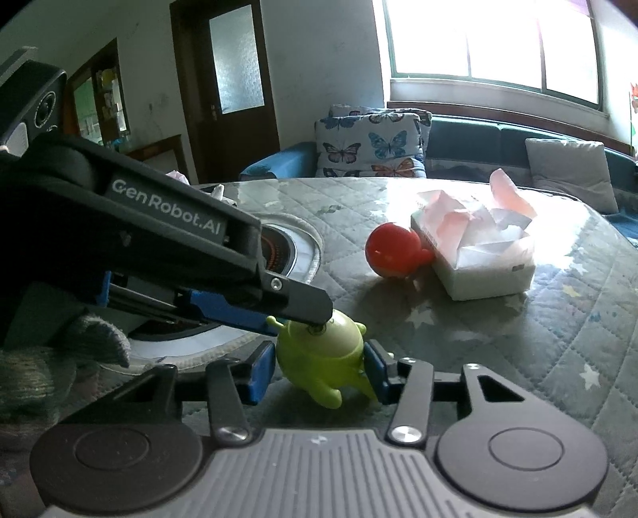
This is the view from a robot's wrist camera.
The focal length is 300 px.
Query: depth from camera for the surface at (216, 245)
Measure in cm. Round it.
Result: The camera is 8 cm from the surface at (216, 245).
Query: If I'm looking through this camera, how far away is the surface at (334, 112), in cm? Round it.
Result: The depth is 159 cm.
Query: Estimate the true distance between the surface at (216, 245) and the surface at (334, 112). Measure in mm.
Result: Approximately 1796 mm.
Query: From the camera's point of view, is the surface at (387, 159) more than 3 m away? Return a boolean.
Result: false
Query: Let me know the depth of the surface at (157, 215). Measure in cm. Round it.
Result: I'd estimate 7 cm.
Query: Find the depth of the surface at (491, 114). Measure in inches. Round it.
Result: That's 63 in.
